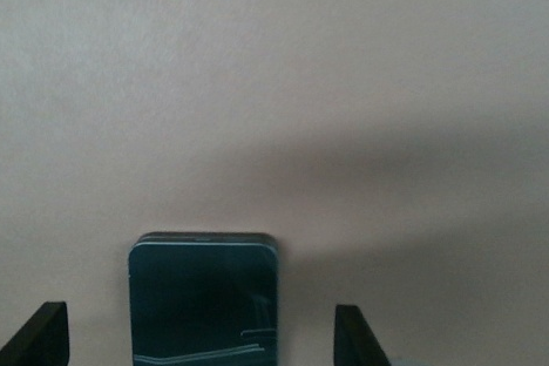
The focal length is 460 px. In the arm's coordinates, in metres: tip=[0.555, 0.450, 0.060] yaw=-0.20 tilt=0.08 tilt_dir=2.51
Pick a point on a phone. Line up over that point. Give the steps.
Phone: at (204, 289)
Going straight down, the gripper lands at: (219, 268)
Error right in the picture ≈ -0.007 m
Error up in the picture ≈ -0.010 m
Picture right, in the arm's axes = (cos(yaw), sin(yaw)) = (cos(-0.20), sin(-0.20)) = (0.980, -0.199)
Picture up, in the arm's axes = (-sin(yaw), cos(yaw)) = (0.199, 0.980)
Move = error right × picture right + error up × picture up = -0.007 × (0.980, -0.199) + (-0.010) × (0.199, 0.980) = (-0.009, -0.008) m
Goal = tip + move = (0.555, 0.450) + (-0.009, -0.008) = (0.546, 0.442) m
Length of the move = √((-0.009)² + (-0.008)²) = 0.012 m
Lined up to begin with (within 0.02 m)? 0.012 < 0.02, so yes
